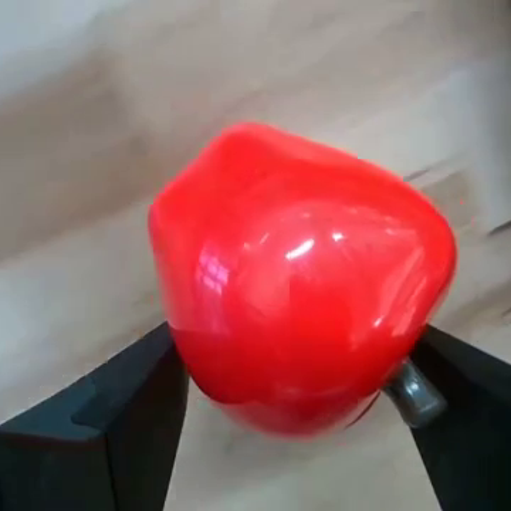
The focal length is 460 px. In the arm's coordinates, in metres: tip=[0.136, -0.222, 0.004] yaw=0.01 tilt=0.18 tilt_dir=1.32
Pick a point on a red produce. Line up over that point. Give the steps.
Red produce: at (303, 277)
Going straight down, the gripper lands at: (297, 337)
Error right in the image ≈ -0.004 m
Error up in the image ≈ 0.021 m
Image right, in the arm's axes = (cos(yaw), sin(yaw)) = (cos(0.01), sin(0.01)) = (1.000, 0.010)
Image up, in the arm's axes = (-sin(yaw), cos(yaw)) = (-0.010, 1.000)
Move = error right × image right + error up × image up = -0.004 × (1.000, 0.010) + 0.021 × (-0.010, 1.000) = (-0.004, 0.021) m
Target = tip + move = (0.136, -0.222) + (-0.004, 0.021) = (0.132, -0.201) m
Distance to move = √((-0.004)² + 0.021²) = 0.021 m
Already lined up (within 0.02 m)? 0.021 ≥ 0.02, so no
